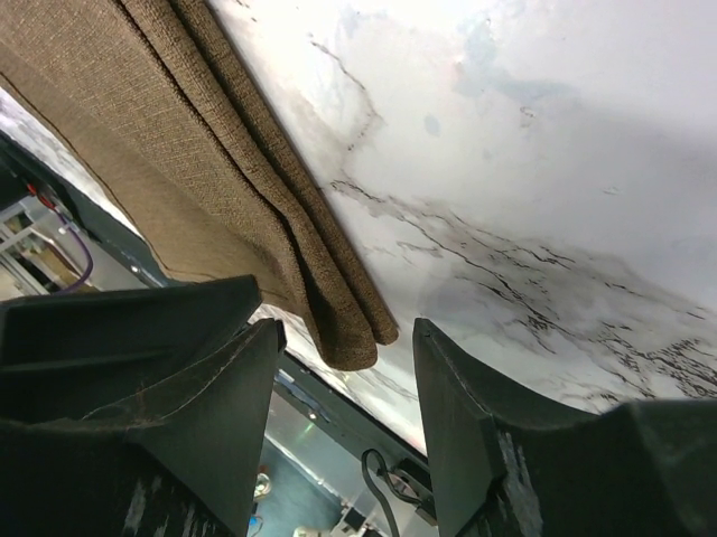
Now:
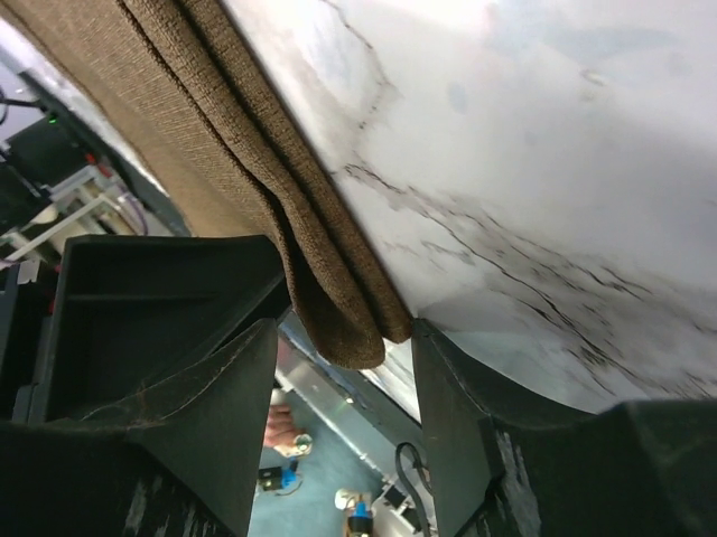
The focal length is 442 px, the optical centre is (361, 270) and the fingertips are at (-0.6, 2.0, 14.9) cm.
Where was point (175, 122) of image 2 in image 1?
[174, 152]
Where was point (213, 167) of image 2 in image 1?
[210, 192]
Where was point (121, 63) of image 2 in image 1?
[120, 100]
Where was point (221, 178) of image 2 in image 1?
[217, 202]
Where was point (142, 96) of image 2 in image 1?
[141, 129]
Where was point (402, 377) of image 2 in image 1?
[371, 380]
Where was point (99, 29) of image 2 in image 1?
[98, 70]
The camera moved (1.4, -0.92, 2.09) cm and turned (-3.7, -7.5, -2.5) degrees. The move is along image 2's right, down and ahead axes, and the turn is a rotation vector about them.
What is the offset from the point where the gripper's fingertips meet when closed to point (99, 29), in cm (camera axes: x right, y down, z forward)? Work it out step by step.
In image 1: (98, 70)
Lens distortion: small
With the camera's turn undone = (98, 70) rotated by (3.7, 7.5, 2.5) degrees = (173, 39)
Parallax in x = 173 - 99 = 74 px
Pixels from centre = 173 - 361 = -188 px
Depth = (focal length * move right - pixels from centre * move ahead) / parallax = (442 * 1.4 - (-188) * 2.09) / 74 = (618.8 - (-392.92)) / 74 = 1011.72 / 74 = 13.7 cm
Right of the camera ~ -8.3 cm
Down from the camera ~ -7.7 cm
Offset = (right, down, depth) - fingertips = (-8.3, -7.7, 13.7) - (-0.6, 2.0, 14.9) = (-7.7, -9.7, -1.2) cm
Between the fingers? no
